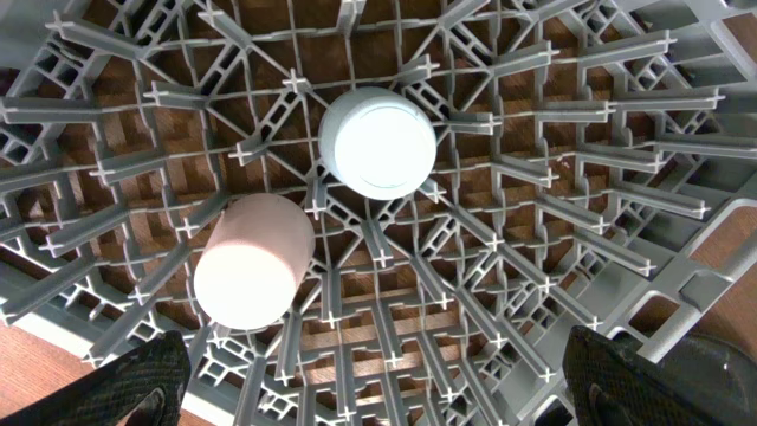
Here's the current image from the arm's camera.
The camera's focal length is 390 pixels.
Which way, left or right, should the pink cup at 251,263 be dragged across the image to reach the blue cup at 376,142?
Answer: Right.
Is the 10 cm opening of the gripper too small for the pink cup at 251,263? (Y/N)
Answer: N.
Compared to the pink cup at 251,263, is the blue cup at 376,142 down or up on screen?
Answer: Up.
